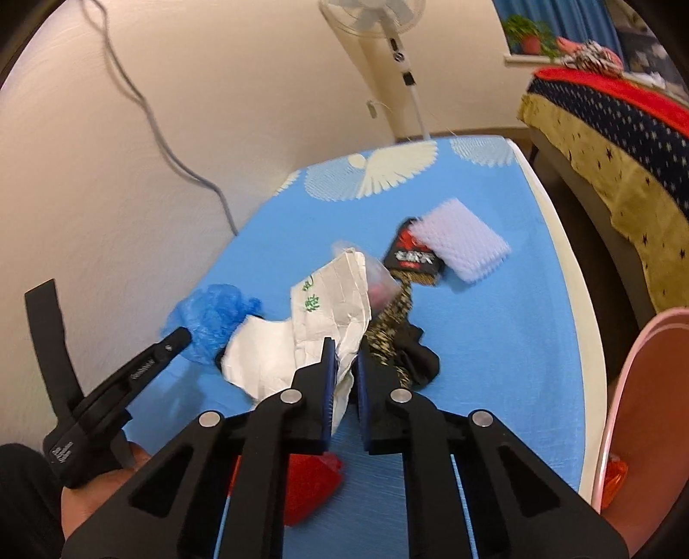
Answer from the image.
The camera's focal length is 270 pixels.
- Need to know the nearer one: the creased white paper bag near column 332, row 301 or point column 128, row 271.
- the creased white paper bag near column 332, row 301
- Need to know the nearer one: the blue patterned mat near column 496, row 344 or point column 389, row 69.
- the blue patterned mat near column 496, row 344
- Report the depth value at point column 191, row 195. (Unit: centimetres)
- 35.6 cm
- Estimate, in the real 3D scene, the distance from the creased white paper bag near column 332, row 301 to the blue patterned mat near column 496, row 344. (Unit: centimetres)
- 11.4 cm
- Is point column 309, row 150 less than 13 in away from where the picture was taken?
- no
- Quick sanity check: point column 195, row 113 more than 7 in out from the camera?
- yes
